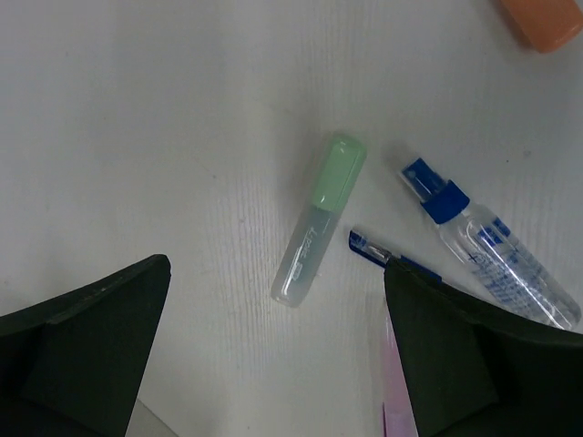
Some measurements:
Find the distance between point column 121, row 231 and the camera. Use mm. Roughly is fine. Answer: ~266 mm
Point column 290, row 410 is how far from the camera? Use mm. Roughly is fine. Answer: ~272 mm
Let me know whether point column 288, row 359 is farther from the camera than 100 mm. Yes or no? Answer: Yes
How far off is point column 70, row 238 from whoever took this picture? Use mm. Roughly is fine. Answer: ~275 mm
Is point column 84, row 272 nearer to the camera than point column 445, row 157, or the other way round? Answer: Point column 445, row 157
depth of point column 315, row 192
Use mm. Roughly is fine. Answer: ~233 mm
Quick check: how far is point column 290, row 410 from point column 288, row 359? Use mm. Roughly is fine. Answer: ~44 mm
